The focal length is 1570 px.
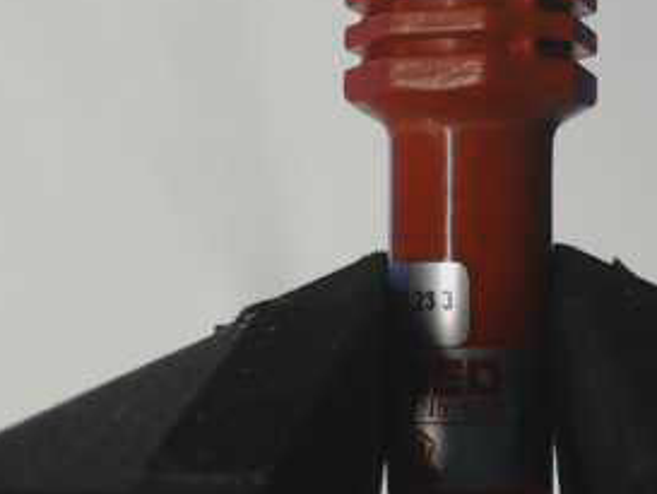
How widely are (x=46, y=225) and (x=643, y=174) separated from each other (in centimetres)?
13.5

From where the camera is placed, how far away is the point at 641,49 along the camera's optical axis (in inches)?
13.69

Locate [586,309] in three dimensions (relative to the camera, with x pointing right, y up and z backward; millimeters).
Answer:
(21, -5, -128)

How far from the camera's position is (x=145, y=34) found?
0.341 m

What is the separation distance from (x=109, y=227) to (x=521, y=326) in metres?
0.212

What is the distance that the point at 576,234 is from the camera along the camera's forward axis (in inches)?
14.16

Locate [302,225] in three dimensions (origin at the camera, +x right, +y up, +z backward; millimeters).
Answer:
(-6, 5, -355)

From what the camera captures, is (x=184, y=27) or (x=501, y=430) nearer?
(x=501, y=430)

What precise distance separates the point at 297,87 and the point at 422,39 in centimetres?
19.7

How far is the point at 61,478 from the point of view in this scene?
8.8 cm

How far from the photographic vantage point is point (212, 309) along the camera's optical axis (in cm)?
35.9

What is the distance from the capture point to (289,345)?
0.119 m

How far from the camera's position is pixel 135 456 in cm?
9.2

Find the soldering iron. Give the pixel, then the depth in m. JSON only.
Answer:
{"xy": [468, 343], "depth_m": 0.150}

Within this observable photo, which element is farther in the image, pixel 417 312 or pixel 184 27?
pixel 184 27

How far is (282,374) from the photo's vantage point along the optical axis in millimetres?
110

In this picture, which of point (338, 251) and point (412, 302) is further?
point (338, 251)
